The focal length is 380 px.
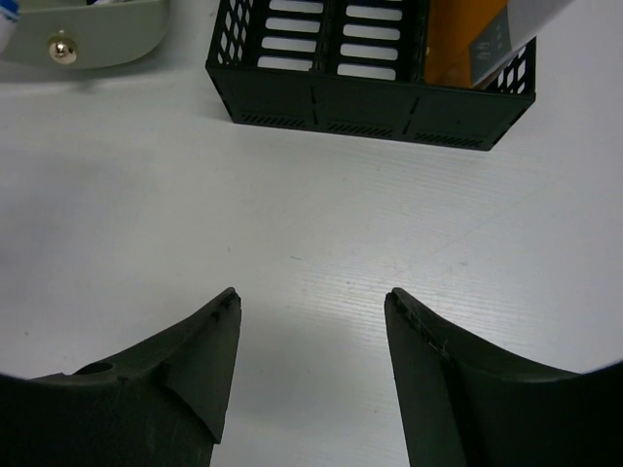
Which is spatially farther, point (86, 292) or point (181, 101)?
point (181, 101)

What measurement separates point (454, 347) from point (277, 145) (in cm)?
31.3

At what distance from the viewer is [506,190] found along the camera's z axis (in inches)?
13.85

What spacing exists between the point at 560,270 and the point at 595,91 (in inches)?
7.21

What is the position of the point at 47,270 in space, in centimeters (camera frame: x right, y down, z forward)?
(-25.1, 3.2, 35.3)

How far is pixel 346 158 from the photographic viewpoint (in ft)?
1.195

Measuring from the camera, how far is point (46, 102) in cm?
39.0

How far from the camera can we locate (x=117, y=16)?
310 millimetres

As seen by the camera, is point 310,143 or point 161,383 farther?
point 310,143

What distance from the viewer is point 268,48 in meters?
0.387

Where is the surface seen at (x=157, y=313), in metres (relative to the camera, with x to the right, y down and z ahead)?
(-0.142, 0.069, 0.340)

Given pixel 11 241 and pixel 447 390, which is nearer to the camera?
pixel 447 390

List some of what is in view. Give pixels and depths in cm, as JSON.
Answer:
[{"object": "black file rack", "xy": [370, 97], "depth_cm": 30.2}]

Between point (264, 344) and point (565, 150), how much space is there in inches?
13.04

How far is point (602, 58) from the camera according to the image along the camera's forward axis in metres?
0.375

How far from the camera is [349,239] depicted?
0.348m

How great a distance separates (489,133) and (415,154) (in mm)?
66

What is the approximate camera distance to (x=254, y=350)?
1.085ft
